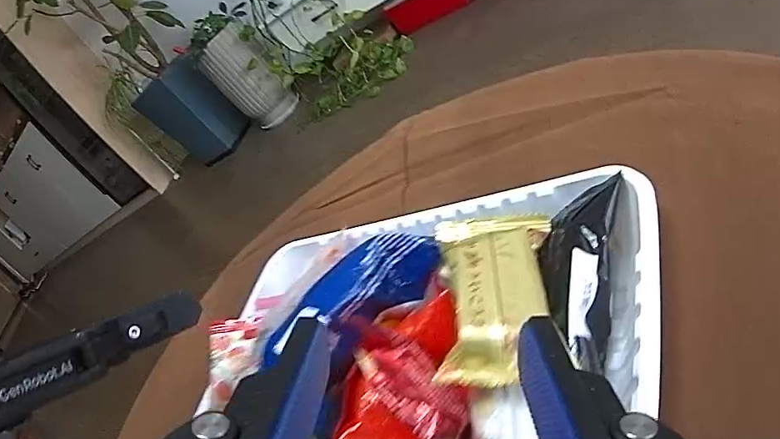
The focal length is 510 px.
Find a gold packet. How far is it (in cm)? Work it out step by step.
Position in the image: (494, 269)
Endpoints: (454, 300), (546, 307)
Span in the image = √((546 − 454)² + (307 − 300)²) = 92 px
Physical span ≈ 3.5 cm
Distance from the camera = focal length × physical span / span in the image = 510 × 3.5 / 92 = 19.4 cm
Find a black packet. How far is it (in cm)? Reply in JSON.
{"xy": [577, 239], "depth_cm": 21.7}
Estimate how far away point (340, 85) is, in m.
1.956
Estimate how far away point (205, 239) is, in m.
1.911
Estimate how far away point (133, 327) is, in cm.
20.0
